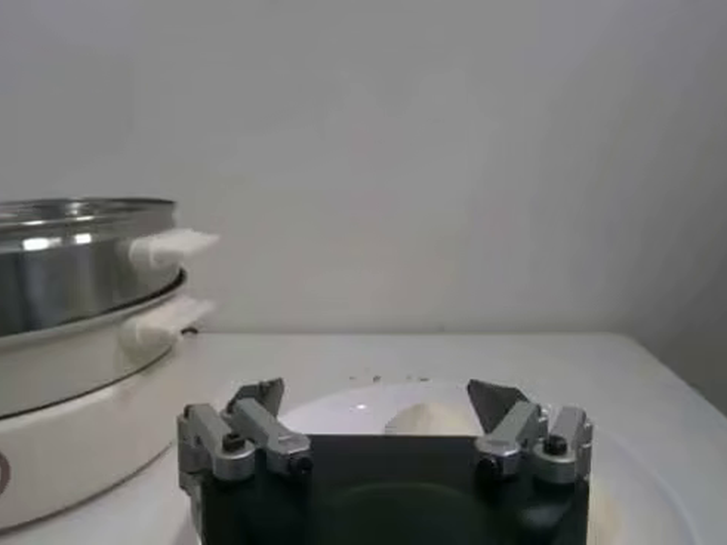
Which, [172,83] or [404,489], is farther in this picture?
[172,83]

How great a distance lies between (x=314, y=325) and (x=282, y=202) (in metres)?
0.187

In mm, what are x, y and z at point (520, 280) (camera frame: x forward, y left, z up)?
(693, -220, -12)

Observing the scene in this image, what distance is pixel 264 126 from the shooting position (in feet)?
2.248

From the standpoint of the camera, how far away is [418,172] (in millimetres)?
676

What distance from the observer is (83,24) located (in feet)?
2.251

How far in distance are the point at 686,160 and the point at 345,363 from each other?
514mm

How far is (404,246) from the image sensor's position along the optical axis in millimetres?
697

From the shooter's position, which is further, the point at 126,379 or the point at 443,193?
the point at 443,193

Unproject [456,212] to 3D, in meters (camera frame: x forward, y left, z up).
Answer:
(0.681, -0.128, 0.082)

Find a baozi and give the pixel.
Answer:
(427,419)

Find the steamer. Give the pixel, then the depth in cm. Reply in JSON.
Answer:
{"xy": [9, 296], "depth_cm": 30.7}

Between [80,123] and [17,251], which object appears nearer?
[17,251]

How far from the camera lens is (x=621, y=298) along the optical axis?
0.688m

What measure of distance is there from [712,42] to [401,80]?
38.2 cm

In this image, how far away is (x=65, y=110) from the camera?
712 mm

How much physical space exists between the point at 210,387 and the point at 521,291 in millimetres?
436

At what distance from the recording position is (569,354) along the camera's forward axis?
0.623 metres

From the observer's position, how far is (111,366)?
1.217ft
